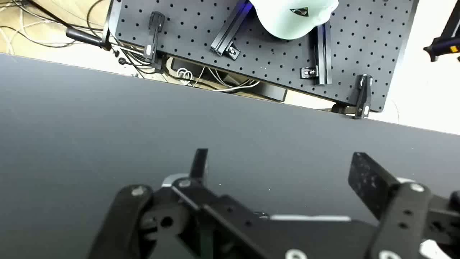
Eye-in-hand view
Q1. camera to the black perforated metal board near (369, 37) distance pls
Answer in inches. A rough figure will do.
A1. 25 inches

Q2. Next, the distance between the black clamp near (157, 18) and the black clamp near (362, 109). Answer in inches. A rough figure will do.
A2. 20 inches

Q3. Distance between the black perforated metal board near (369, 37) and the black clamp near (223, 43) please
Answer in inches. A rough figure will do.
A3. 14 inches

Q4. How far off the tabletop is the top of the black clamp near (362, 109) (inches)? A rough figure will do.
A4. 1 inch

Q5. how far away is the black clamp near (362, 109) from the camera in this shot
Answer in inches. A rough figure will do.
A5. 24 inches

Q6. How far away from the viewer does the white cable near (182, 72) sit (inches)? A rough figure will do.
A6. 50 inches

